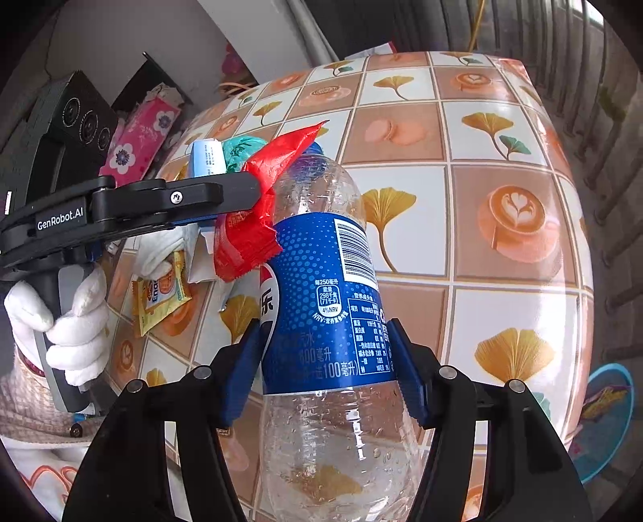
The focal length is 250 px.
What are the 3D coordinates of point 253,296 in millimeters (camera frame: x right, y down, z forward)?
(-59, 26, 185)

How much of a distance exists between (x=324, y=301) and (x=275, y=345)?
1.01 inches

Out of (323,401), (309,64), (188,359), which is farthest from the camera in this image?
(309,64)

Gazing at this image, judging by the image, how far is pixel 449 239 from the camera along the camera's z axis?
0.482 feet

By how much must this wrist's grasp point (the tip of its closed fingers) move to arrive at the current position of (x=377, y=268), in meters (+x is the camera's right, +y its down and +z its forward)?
(0.031, -0.034, 0.029)

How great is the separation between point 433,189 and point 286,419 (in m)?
0.171

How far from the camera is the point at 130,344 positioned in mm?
225

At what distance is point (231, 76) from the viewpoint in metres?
1.017

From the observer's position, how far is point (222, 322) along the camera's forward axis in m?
0.187

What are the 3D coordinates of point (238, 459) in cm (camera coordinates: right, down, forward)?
(-6.8, 14.8, 13.2)

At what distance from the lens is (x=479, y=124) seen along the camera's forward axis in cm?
17.2

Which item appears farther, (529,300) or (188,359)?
(188,359)

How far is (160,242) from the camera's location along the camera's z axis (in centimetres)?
21.7

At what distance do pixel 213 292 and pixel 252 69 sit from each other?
3.910ft

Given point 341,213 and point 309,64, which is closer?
point 341,213

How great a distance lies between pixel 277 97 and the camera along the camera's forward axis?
329mm

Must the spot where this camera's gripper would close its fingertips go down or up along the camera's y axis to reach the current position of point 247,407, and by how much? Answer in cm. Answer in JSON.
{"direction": "down", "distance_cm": 6.8}

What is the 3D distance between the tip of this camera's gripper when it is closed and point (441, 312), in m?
0.065

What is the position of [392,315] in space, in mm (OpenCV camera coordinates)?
(38, 31, 142)

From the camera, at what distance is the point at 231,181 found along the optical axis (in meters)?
0.098

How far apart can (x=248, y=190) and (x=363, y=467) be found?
0.121 metres

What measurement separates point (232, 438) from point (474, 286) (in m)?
0.201

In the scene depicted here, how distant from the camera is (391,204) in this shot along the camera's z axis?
17.3 centimetres

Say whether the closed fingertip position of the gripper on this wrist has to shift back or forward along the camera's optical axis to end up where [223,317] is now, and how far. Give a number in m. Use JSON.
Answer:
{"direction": "forward", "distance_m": 0.059}

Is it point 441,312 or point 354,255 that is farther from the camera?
point 441,312

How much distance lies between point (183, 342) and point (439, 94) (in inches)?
14.65

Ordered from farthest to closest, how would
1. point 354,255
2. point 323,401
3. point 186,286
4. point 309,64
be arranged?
point 309,64, point 186,286, point 354,255, point 323,401
